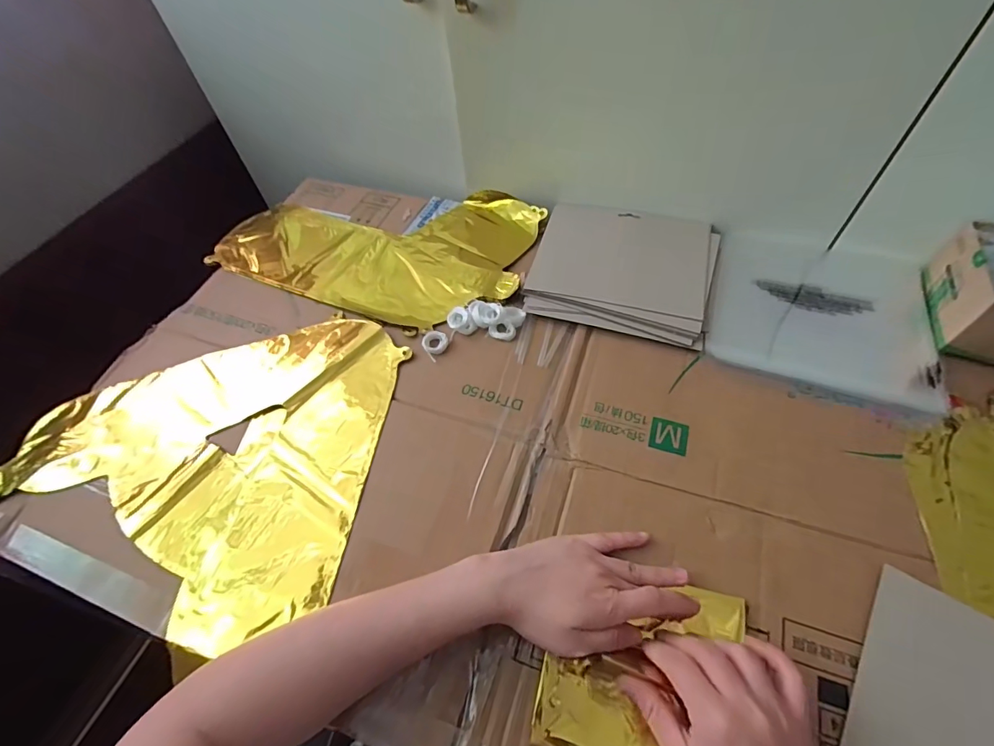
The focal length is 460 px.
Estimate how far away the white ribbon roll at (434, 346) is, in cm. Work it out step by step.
Opposite edges: (444, 332), (426, 353)
Real size ≈ 2.9 cm
Size in the image = √((444 − 426)² + (353 − 332)²) = 28 px
Depth = focal length × real size ÷ size in the image = 460 × 2.9 ÷ 28 = 47.6 cm
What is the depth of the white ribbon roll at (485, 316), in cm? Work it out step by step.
Opposite edges: (467, 307), (502, 307)
Real size ≈ 3.9 cm
Size in the image = 502 − 467 = 35 px
Depth = focal length × real size ÷ size in the image = 460 × 3.9 ÷ 35 = 51.3 cm
